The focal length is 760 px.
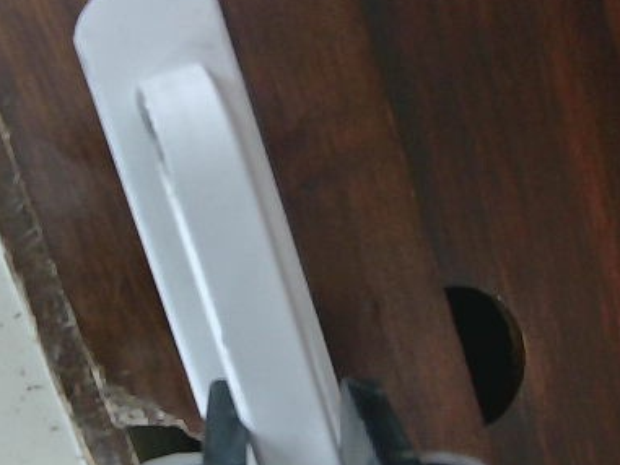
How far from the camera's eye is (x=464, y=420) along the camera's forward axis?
19.6cm

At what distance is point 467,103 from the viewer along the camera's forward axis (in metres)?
0.191

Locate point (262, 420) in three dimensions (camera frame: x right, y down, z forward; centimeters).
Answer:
(-0.9, 3.5, 14.0)

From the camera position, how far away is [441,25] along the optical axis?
7.36 inches

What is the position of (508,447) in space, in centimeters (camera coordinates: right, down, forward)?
(5.1, 5.6, 20.4)

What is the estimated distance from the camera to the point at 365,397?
0.462 ft

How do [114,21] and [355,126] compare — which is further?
[355,126]

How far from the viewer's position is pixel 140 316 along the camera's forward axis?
0.178m

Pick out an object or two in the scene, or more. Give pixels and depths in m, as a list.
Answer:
- drawer (443,78): 0.189 m

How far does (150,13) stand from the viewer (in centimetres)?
14.8

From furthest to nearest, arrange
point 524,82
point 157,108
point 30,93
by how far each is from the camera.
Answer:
point 524,82
point 30,93
point 157,108

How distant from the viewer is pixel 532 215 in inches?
7.79

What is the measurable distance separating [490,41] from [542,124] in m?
0.025

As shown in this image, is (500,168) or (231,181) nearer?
(231,181)

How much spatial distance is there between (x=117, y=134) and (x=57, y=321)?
0.170 ft

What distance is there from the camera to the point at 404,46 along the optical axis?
186 mm

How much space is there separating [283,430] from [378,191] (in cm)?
6.7

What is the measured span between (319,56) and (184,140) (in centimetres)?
5.6
